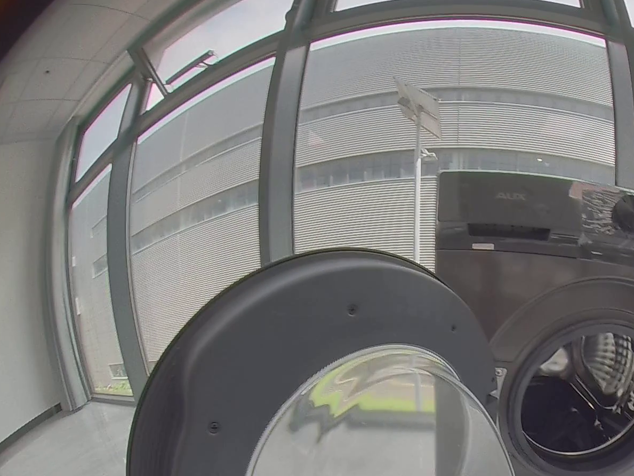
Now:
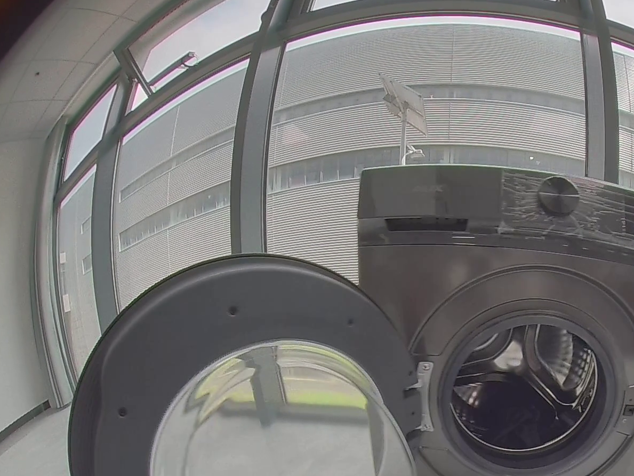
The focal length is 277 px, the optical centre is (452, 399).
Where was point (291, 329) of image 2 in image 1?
[403, 333]
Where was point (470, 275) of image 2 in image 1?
[547, 284]
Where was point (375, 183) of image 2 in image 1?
[461, 187]
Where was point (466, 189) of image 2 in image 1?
[548, 199]
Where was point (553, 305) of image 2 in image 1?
[622, 315]
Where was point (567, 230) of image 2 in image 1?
out of view
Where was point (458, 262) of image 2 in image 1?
[537, 271]
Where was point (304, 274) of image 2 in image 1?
[416, 274]
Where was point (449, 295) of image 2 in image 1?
[527, 303]
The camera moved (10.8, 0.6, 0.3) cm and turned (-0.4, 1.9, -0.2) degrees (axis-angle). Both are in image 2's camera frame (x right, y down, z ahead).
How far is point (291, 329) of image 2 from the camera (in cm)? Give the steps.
Same point in image 1: (403, 333)
Lens distortion: too large to triangulate
Estimated depth ≈ 24.8 cm
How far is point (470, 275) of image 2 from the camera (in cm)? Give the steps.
Same point in image 1: (547, 284)
Lens distortion: too large to triangulate
Estimated depth ≈ 38.8 cm
